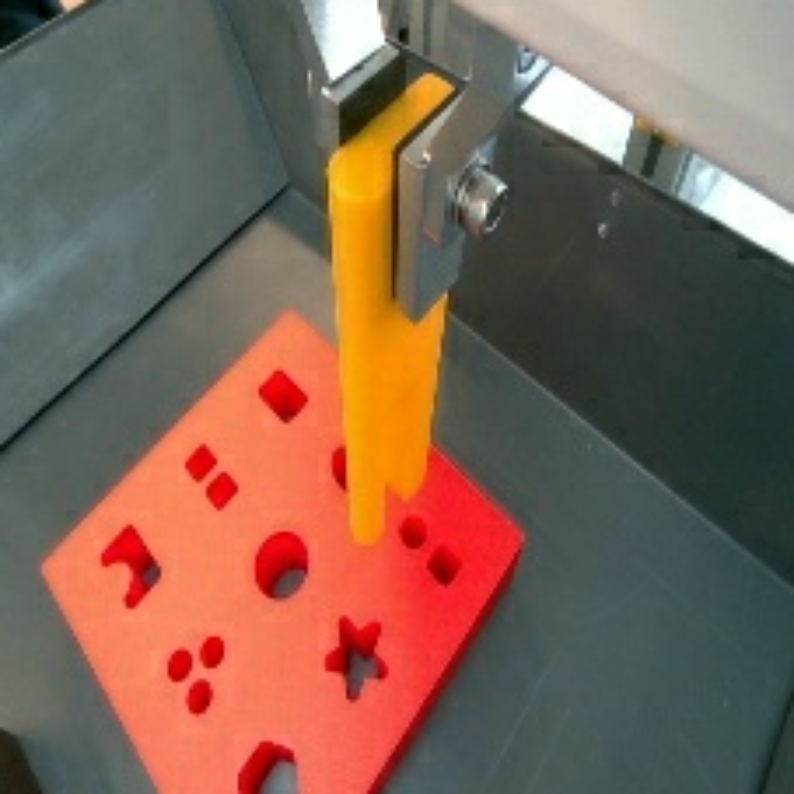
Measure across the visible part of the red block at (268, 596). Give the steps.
True size ≈ 22.9 cm
Edges: (137, 469), (411, 734)
Size in pixels = √((411 - 137)² + (734 - 469)²) = 381 px
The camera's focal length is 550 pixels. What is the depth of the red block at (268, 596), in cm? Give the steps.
Distance = focal length × true size / size in pixels = 550 × 22.9 / 381 = 33.1 cm
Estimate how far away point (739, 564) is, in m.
0.39
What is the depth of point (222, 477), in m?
0.39
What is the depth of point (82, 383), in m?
0.49
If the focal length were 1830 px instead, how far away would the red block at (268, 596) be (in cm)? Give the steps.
Distance = focal length × true size / size in pixels = 1830 × 22.9 / 381 = 110.0 cm
